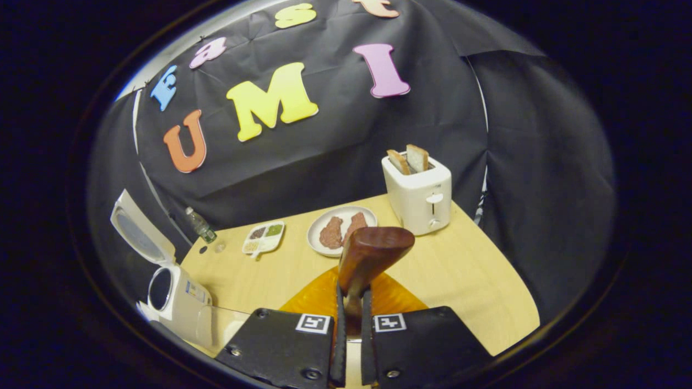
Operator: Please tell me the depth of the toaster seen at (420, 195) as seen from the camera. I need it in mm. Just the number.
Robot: 339
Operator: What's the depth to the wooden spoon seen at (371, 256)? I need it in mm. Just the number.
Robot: 72
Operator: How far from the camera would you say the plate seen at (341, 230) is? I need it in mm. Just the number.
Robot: 505
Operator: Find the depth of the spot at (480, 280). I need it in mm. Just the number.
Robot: 227
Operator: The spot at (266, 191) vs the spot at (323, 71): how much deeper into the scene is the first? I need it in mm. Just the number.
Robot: 187
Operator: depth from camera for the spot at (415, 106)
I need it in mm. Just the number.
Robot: 608
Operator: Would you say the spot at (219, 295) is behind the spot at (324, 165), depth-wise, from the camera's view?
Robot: no
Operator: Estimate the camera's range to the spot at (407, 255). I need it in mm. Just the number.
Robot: 360
